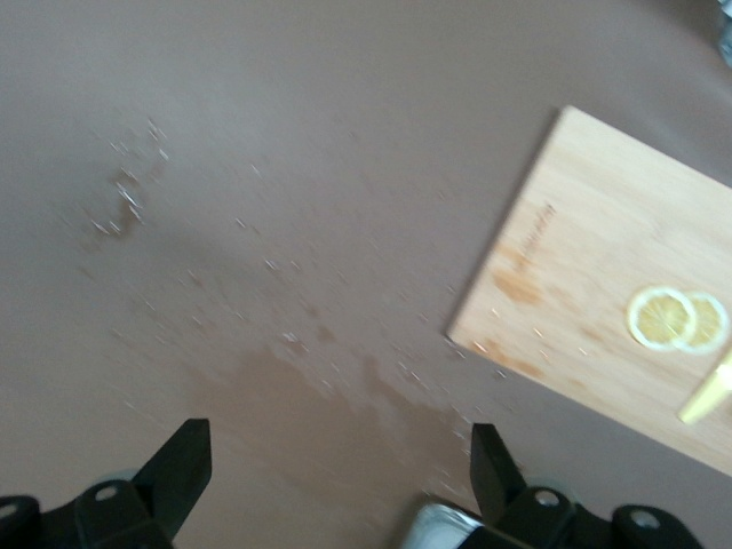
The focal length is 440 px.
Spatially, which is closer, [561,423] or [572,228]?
[572,228]

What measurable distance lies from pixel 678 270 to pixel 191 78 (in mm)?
492

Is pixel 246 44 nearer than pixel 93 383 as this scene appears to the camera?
Yes

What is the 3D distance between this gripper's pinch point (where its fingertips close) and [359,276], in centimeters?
27.2

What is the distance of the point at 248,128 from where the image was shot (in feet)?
1.371

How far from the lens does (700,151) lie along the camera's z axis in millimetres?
411

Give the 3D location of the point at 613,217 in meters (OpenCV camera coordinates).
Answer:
(0.226, -0.057, 0.408)

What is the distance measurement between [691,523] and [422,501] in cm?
27.2

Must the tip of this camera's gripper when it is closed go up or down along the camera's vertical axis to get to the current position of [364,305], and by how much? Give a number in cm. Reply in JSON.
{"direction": "up", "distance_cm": 3.7}

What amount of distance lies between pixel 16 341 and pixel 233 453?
0.242m

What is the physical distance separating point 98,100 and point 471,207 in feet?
1.208

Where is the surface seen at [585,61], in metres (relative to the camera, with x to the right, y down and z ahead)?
(0.201, -0.204, 0.410)

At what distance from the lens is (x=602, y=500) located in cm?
44.3

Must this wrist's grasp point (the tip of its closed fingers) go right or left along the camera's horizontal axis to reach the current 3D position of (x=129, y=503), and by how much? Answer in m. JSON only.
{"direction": "left", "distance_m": 0.044}

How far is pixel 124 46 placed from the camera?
0.412 meters

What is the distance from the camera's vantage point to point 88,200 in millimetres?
424

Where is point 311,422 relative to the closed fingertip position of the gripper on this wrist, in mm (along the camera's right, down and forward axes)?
(-47, 80, 275)

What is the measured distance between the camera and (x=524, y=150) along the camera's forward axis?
417 millimetres

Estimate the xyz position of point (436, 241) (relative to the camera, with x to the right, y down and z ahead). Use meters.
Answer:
(0.064, -0.036, 0.425)

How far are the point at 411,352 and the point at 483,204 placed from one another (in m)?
0.159

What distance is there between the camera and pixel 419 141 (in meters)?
0.417

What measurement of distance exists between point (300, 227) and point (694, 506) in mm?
482

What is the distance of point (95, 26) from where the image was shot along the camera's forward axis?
1.350 feet

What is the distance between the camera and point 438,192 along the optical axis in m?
0.421
